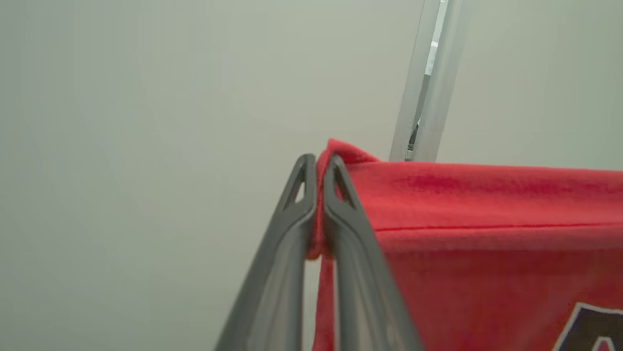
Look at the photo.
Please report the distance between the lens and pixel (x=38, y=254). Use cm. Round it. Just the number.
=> 42
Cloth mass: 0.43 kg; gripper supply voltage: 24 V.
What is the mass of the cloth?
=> The cloth's mass is given as 0.43 kg.
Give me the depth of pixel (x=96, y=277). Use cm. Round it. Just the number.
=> 44
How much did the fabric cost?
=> I can't tell the fabric's price from the photo.
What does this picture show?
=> A gripper with two grey fingers is pinching the edge of a piece of red fabric in front of a plain, pale background.
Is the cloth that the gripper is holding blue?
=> No, the cloth is red.
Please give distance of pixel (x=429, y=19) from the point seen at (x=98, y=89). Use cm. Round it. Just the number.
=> 49
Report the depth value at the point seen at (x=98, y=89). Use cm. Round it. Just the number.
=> 39
